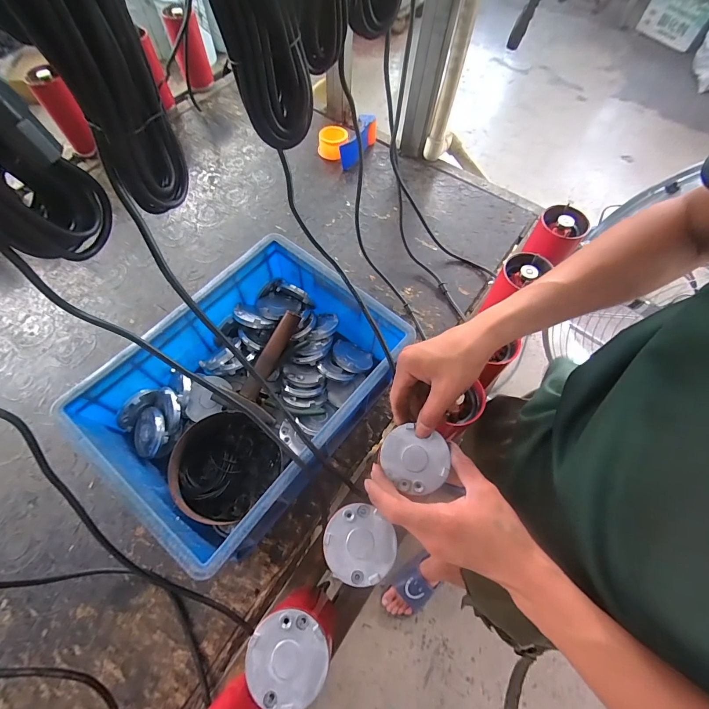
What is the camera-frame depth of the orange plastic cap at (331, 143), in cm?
86.8
